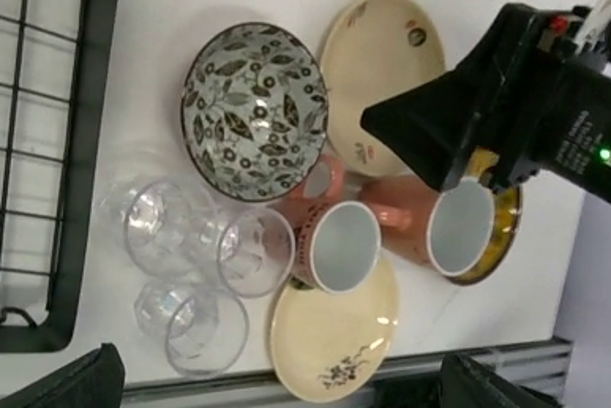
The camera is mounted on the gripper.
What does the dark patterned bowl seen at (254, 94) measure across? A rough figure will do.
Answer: 4 inches, roughly.
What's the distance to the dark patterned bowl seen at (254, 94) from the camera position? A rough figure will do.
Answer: It's 18 inches away.
